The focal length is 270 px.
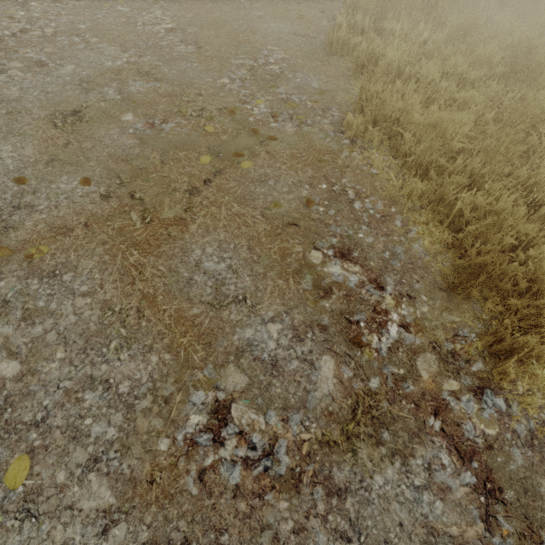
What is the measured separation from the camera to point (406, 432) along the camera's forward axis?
1747 millimetres

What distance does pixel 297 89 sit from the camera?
13.2ft

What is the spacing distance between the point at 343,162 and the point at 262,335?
2.32 metres

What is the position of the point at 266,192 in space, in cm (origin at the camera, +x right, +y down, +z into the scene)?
(-7, -82, 279)

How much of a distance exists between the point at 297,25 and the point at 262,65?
2118 mm

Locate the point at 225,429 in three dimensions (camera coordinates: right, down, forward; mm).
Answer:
(-287, 954, 1654)

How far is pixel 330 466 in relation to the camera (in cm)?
161

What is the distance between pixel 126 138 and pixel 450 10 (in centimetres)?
741

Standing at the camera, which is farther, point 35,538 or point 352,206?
point 352,206

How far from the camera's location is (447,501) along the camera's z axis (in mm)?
1577

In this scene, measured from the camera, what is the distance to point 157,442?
159cm

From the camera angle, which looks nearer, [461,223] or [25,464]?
[25,464]

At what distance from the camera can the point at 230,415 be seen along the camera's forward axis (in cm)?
170

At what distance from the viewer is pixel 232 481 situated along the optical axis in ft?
5.00

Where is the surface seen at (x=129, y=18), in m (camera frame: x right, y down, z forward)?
(-2.51, -4.47, 4.79)

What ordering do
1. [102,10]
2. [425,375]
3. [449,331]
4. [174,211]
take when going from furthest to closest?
[102,10], [174,211], [449,331], [425,375]

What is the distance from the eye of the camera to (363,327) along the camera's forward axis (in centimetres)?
210

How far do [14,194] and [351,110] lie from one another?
4047 mm

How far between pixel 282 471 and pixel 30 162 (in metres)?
3.49

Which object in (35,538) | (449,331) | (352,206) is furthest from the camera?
(352,206)

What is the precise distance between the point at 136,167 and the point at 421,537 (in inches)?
142

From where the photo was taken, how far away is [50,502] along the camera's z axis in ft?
4.61

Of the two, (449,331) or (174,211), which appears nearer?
(449,331)
